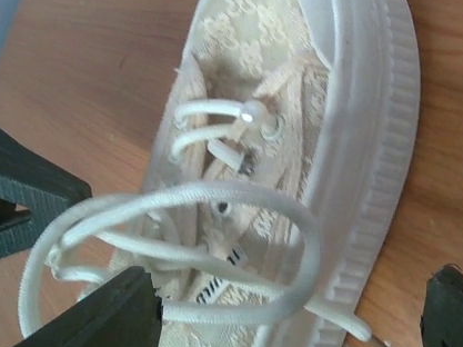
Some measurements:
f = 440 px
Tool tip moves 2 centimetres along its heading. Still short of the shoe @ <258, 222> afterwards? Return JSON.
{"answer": true}
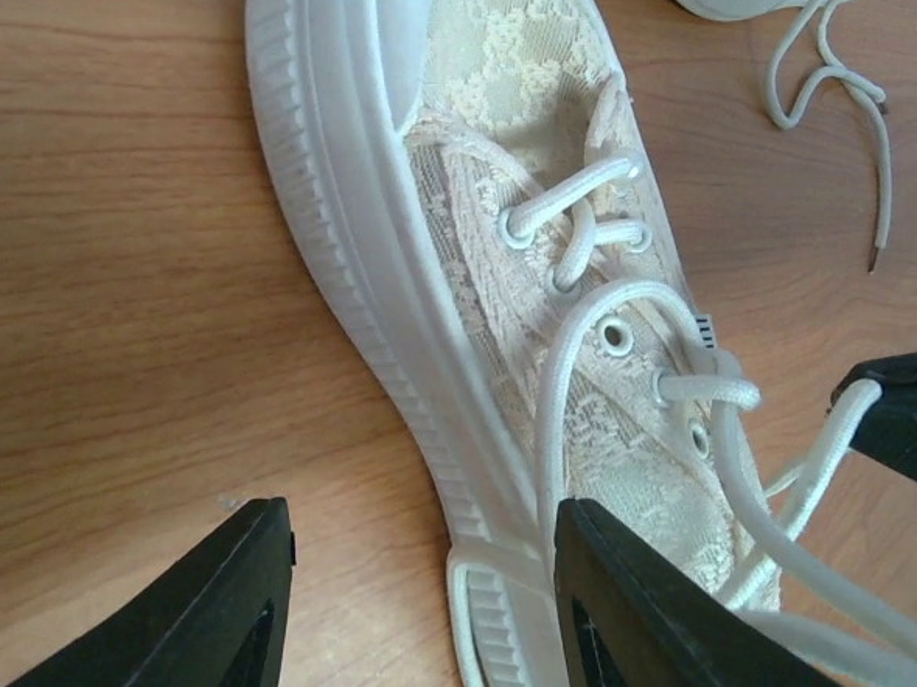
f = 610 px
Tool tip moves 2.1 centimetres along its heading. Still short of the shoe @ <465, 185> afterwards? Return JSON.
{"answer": true}
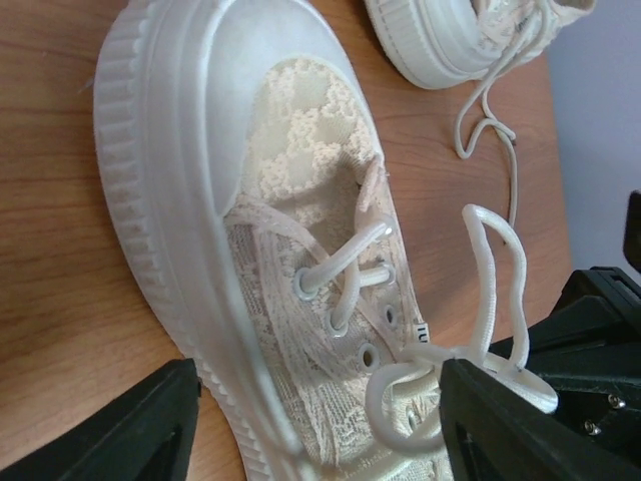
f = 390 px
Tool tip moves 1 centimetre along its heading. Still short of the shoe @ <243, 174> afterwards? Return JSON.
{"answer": true}
